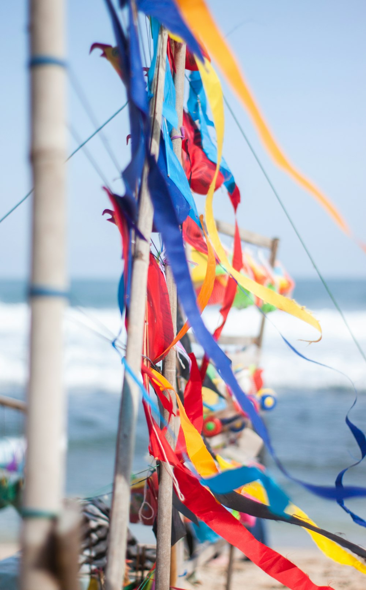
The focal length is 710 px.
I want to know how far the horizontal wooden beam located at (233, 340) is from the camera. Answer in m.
About 3.95 m
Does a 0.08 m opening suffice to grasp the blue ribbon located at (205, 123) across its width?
Yes
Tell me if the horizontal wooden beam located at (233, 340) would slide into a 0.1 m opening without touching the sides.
Yes
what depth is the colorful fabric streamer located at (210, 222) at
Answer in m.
About 2.13 m
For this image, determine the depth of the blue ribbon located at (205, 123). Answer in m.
About 2.51 m
